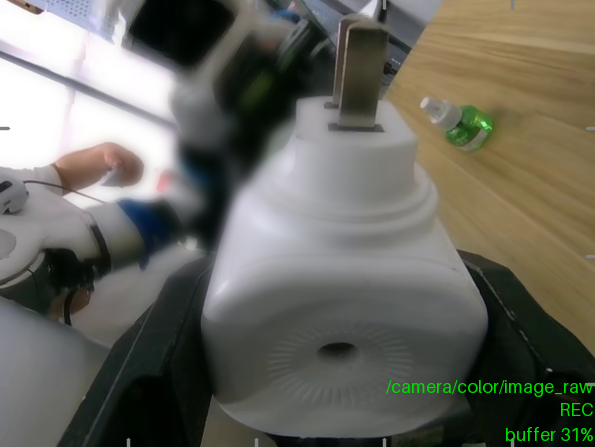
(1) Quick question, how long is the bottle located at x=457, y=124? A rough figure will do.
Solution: approximately 8 centimeters
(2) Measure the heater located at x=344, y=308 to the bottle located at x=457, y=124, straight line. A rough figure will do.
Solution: approximately 39 centimeters
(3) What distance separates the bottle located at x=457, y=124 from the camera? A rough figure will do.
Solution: approximately 40 centimeters
